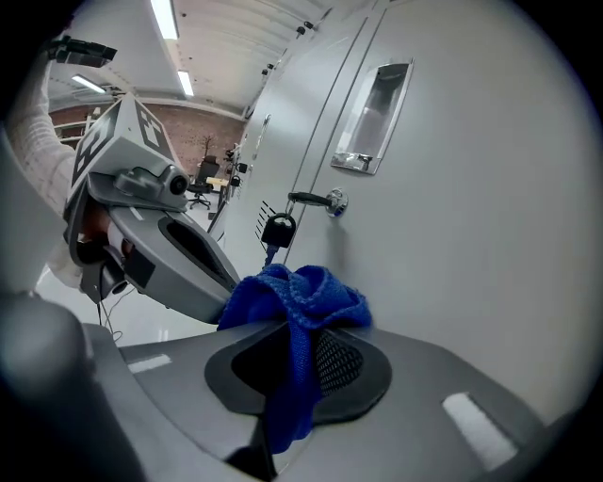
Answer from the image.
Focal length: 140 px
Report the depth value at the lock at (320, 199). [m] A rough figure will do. 0.09 m
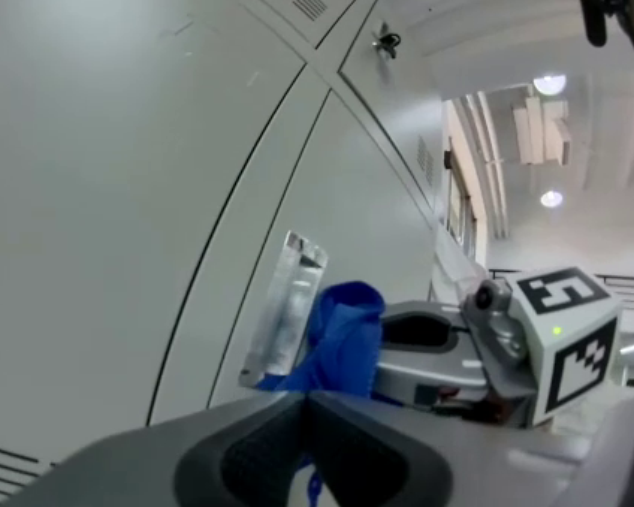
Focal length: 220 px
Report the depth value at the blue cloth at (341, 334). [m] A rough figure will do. 0.13 m
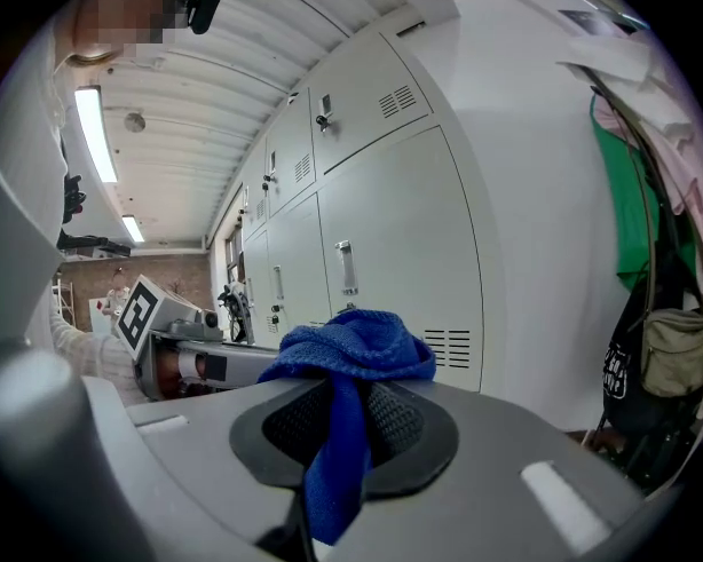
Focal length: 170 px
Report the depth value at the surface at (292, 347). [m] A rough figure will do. 0.10 m
